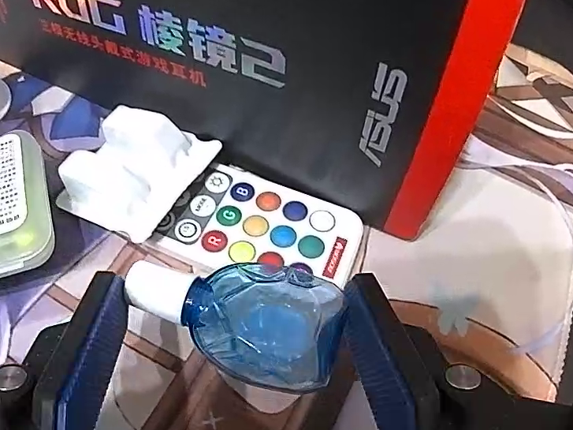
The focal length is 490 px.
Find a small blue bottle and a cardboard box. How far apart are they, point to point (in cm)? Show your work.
Small blue bottle: pixel (267, 324), depth ≈ 10.8 cm
Cardboard box: pixel (337, 46), depth ≈ 12.2 cm
Gap in the image plane ≈ 7.1 cm
Depth gap = 12.2 - 10.8 = 1.4 cm
Total distance = √(gap in the image plane² + depth gap²) = √(7.1² + 1.4²) = 7.2 cm
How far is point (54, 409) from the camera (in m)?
0.068
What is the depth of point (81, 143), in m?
0.200
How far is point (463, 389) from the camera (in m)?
0.070
